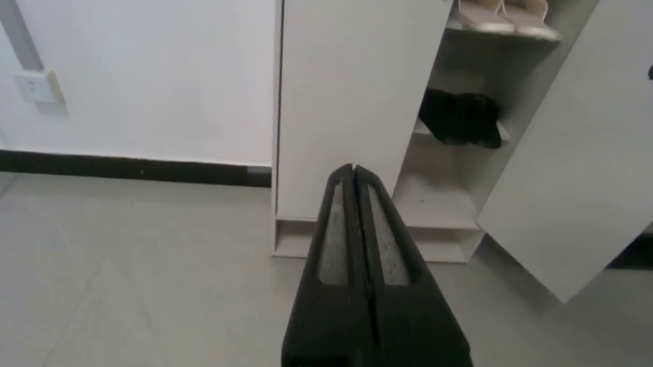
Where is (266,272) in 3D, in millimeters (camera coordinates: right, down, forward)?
(-167, 244, 958)

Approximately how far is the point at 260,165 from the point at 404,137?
54.9cm

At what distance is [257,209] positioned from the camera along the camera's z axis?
1121 mm

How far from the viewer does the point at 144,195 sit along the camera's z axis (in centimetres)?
110.5

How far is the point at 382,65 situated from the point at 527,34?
0.259 meters

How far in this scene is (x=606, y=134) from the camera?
64.6 cm

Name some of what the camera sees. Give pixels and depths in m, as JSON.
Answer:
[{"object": "open cabinet", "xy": [354, 91], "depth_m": 0.679}, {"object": "floor", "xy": [143, 274], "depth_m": 0.904}]

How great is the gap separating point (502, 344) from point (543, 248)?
0.287m

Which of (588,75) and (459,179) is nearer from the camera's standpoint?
(588,75)

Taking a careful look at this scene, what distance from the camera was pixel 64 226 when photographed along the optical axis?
3.248ft

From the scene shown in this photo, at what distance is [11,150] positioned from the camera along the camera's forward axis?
3.496ft

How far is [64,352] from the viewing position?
0.748 metres

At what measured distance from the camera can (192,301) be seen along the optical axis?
868 mm

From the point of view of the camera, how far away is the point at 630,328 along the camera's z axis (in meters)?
0.973

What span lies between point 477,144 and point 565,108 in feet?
0.587

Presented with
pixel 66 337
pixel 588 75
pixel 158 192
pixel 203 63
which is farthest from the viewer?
pixel 158 192

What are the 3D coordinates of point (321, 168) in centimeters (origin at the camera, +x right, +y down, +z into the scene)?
(-1.3, -3.3, 79.0)

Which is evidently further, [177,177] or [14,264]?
[177,177]
